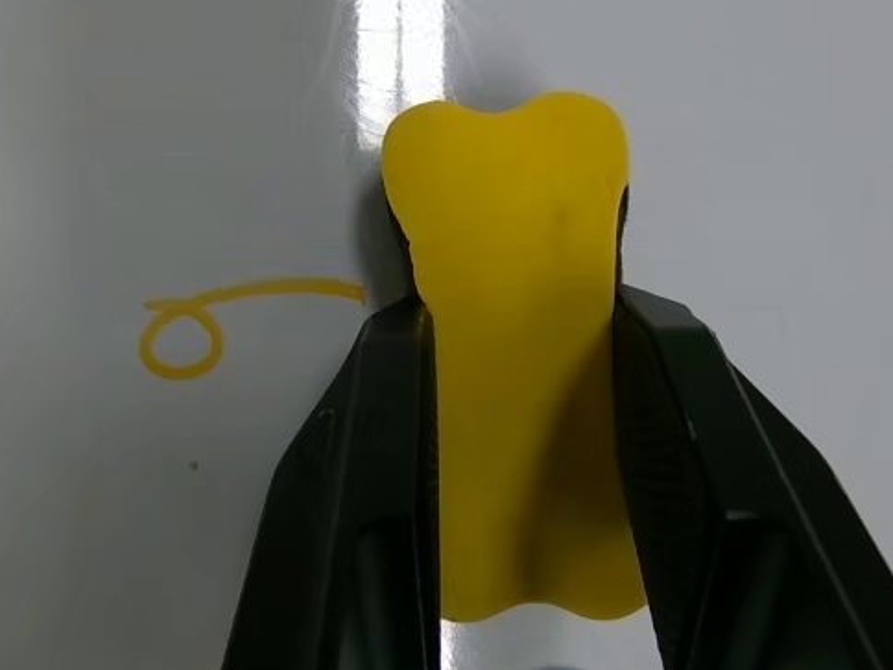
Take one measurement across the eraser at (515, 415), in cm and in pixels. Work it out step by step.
True size: about 6.2 cm
Endpoints: (503, 111), (523, 604)
Size in pixels = sqrt((523 - 503)^2 + (604 - 111)^2) = 493 px
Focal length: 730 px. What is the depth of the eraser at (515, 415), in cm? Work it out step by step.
Depth = focal length * true size / size in pixels = 730 * 6.2 / 493 = 9.2 cm
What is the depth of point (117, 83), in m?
0.11
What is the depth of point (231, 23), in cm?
11.2
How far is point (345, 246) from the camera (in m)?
0.11
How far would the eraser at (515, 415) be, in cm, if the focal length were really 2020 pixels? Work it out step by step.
Depth = focal length * true size / size in pixels = 2020 * 6.2 / 493 = 25.4 cm
